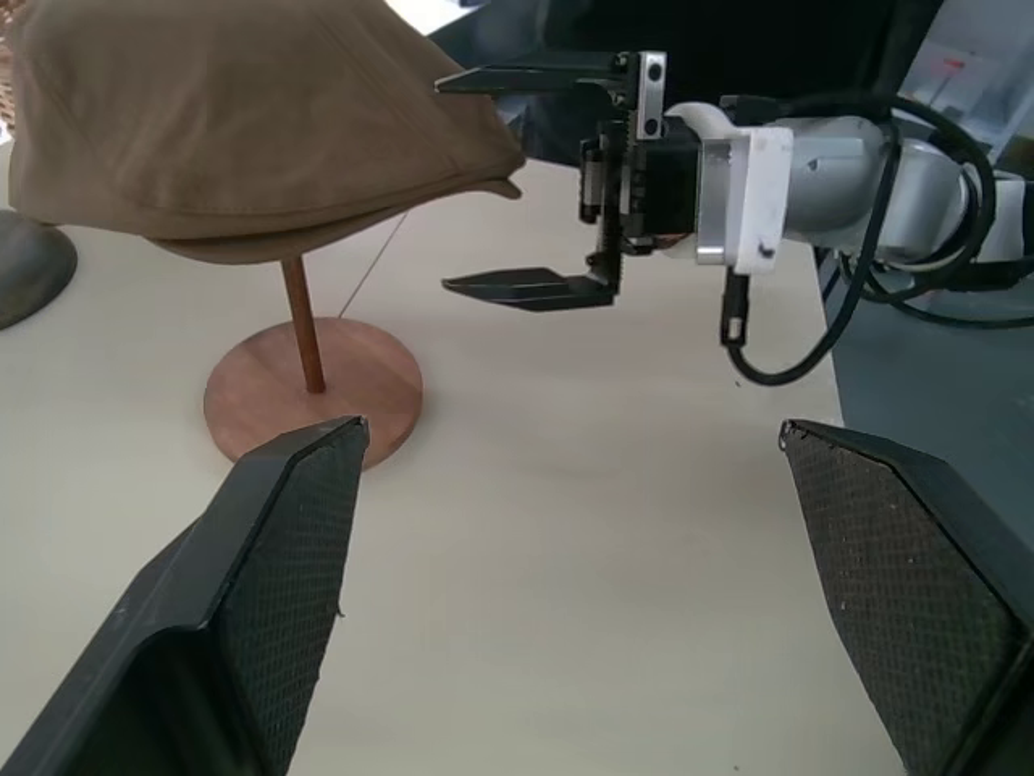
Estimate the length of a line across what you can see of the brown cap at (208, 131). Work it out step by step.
True size ~ 21.1 cm
Endpoints: (18, 131), (508, 131)
Size in the image = 508 - 18 = 490 px
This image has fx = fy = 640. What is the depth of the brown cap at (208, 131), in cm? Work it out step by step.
Depth = focal length * true size / size in the image = 640 * 21.1 / 490 = 27.6 cm
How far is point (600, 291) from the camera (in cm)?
30.8
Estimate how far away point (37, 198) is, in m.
0.273
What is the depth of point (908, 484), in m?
0.071
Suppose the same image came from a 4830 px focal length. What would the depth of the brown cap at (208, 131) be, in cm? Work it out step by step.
Depth = focal length * true size / size in the image = 4830 * 21.1 / 490 = 208.0 cm
